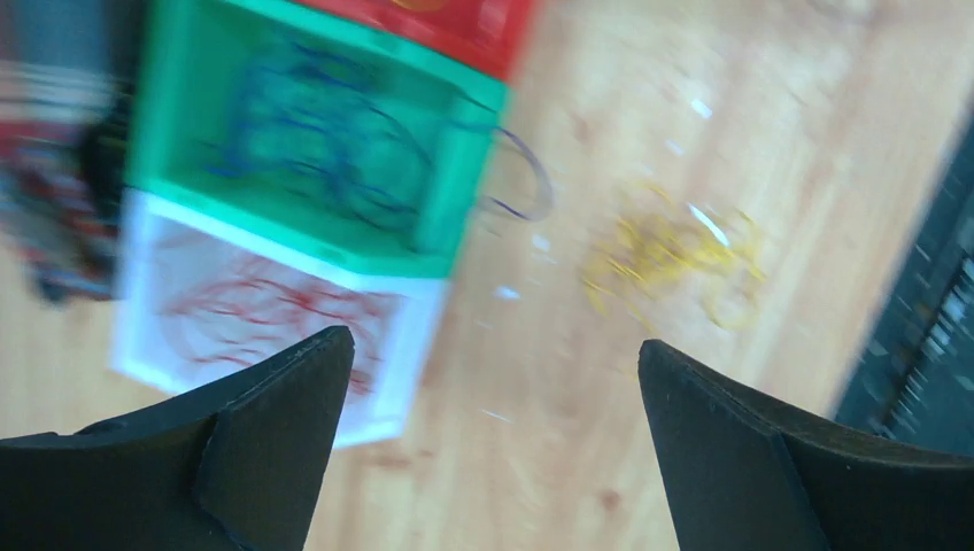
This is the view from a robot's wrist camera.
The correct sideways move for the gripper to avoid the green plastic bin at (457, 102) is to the right.
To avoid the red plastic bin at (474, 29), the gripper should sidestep right.
